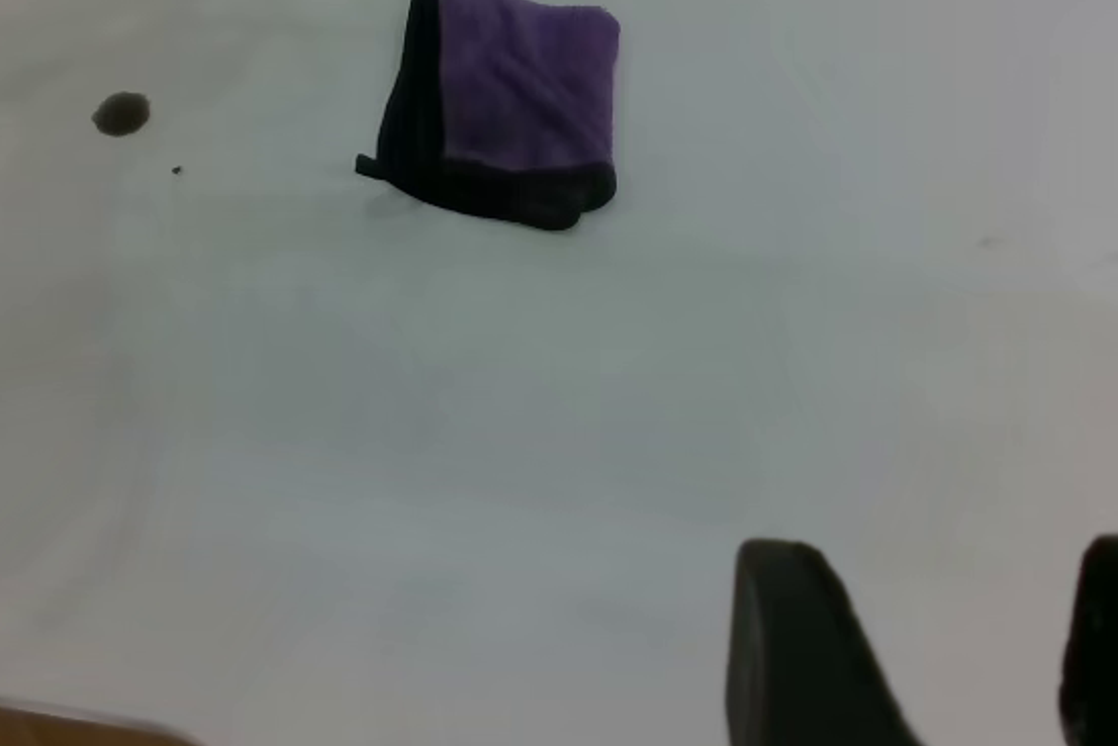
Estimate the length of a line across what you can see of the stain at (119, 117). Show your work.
Actual span ≈ 2.6 cm
Edge pixels: (105, 132), (142, 95)
Span in the image = √((142 - 105)² + (132 - 95)²) = 52 px
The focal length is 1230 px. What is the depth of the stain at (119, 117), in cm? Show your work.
Distance from the camera = focal length · actual span / span in the image = 1230 · 2.6 / 52 = 61.5 cm
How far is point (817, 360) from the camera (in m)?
0.529
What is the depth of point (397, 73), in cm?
61.1
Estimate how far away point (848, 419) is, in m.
0.515
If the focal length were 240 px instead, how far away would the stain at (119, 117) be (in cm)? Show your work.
Distance from the camera = focal length · actual span / span in the image = 240 · 2.6 / 52 = 12.0 cm
